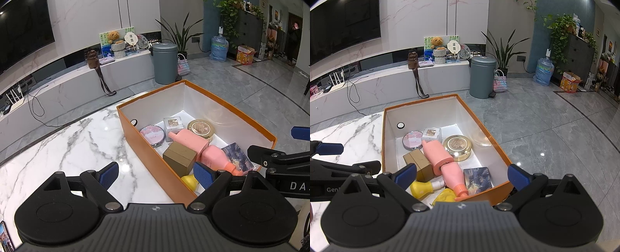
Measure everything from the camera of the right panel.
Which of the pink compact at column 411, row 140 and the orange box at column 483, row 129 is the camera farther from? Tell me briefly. I'd go with the pink compact.
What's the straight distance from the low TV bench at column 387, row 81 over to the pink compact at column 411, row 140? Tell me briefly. approx 1127 millimetres
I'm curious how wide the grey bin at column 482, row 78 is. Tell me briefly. My estimate is 234 millimetres.
